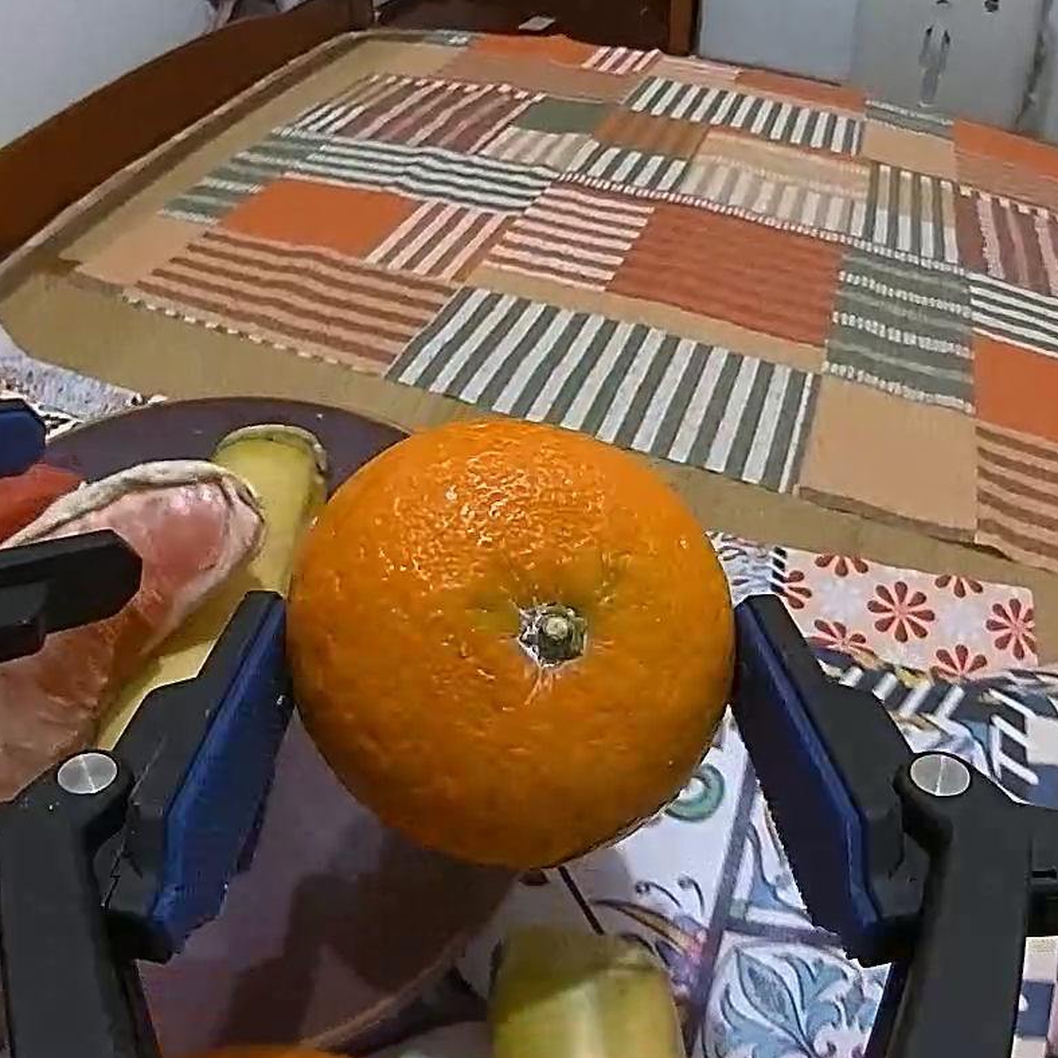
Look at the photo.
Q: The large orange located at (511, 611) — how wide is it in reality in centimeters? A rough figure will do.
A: about 6 cm
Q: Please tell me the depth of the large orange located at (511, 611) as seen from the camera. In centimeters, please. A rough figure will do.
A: about 10 cm
